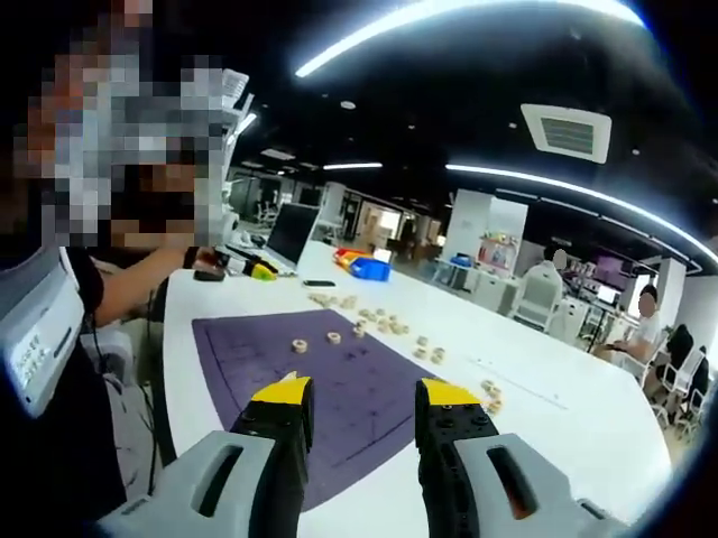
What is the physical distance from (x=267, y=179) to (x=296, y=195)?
2.770 ft

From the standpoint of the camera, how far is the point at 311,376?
33.9cm

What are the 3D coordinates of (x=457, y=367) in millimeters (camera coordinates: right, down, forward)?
(201, 212, 458)

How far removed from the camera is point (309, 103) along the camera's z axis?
2812mm

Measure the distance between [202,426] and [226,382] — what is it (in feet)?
0.29

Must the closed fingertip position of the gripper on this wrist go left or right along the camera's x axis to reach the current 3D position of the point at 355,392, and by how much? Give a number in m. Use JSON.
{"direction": "left", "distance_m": 0.026}

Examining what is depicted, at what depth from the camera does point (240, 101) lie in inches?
98.68

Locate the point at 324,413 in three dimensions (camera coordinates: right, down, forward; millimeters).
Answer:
(-53, 188, 268)

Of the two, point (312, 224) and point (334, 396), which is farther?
point (312, 224)

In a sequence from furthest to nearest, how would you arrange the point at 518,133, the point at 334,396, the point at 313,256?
the point at 518,133, the point at 313,256, the point at 334,396

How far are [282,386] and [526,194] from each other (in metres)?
5.61

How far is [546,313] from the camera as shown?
2.03m

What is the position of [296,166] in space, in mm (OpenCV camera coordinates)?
(-1616, -2465, 5050)

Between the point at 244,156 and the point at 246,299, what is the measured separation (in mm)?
6049

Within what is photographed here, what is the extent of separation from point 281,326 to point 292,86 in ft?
10.94

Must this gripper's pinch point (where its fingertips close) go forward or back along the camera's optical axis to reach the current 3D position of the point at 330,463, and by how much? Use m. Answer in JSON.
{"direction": "forward", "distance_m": 0.062}

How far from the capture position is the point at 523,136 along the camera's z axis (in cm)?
203.0

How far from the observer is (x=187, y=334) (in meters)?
0.32

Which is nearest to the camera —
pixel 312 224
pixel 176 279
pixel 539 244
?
pixel 176 279

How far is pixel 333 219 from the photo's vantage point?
207.83 inches

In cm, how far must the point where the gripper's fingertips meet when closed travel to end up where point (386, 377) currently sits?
28.8

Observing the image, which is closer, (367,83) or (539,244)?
(367,83)

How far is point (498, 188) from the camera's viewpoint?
14.553 ft

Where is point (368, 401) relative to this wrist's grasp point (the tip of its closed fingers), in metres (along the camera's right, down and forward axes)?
(-0.006, 0.139, 0.183)

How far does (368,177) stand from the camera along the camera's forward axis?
5135 millimetres

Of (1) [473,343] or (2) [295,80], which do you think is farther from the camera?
(2) [295,80]

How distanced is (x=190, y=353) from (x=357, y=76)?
2.92m
